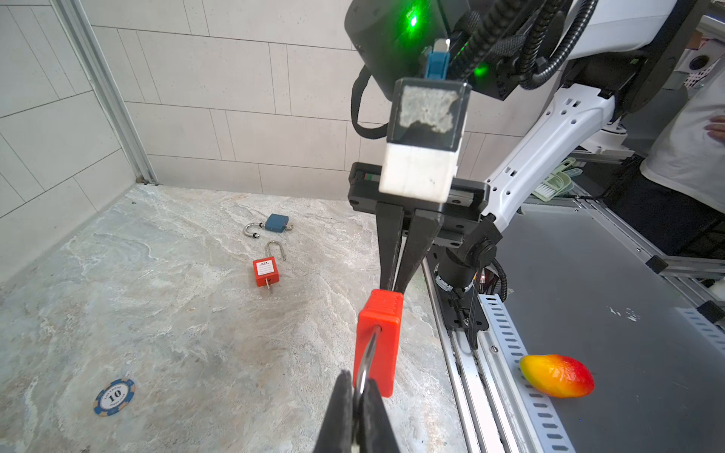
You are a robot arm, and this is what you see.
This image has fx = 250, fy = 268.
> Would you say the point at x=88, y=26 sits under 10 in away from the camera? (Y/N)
N
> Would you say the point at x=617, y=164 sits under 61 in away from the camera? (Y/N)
Y
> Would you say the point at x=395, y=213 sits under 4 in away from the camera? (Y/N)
N
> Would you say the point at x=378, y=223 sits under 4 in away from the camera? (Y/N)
N
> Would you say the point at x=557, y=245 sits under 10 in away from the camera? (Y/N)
N
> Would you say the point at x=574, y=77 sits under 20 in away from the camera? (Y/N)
Y
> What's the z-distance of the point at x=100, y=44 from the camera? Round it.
around 21 in
